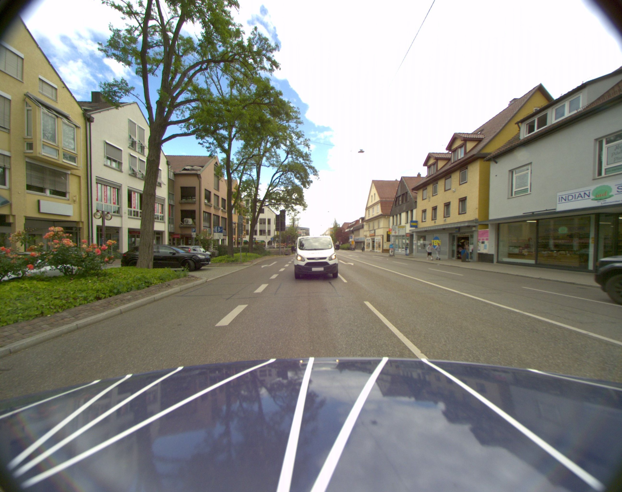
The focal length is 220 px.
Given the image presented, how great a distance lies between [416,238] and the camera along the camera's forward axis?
28327 millimetres

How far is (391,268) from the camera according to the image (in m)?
14.4

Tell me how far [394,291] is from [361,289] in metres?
1.16

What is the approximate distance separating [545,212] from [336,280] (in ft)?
44.3

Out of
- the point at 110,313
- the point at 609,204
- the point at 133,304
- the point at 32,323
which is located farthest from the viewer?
the point at 609,204

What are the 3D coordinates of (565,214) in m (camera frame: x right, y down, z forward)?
(12.61, -1.67, 10.85)

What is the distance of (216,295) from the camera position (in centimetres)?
751

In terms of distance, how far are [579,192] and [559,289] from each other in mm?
5698

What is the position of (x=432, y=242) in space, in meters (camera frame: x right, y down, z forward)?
(13.60, -0.61, 24.63)

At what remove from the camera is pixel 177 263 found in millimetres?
13308

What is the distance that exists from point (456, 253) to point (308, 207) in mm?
16025

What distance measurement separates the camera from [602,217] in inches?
429

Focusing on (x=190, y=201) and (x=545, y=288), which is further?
(x=190, y=201)

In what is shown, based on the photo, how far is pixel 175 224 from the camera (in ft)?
101

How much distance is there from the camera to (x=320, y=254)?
9.47 metres

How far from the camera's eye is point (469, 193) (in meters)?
19.1

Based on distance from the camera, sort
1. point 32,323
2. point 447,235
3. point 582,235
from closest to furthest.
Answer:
point 32,323 < point 582,235 < point 447,235

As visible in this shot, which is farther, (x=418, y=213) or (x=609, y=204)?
(x=418, y=213)

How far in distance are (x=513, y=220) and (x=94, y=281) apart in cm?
2045

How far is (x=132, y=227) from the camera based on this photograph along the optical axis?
21.9 m

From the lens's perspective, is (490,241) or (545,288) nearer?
(545,288)

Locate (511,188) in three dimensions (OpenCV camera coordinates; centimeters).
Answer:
(1384, -416, 1514)

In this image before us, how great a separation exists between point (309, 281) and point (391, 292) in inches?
141
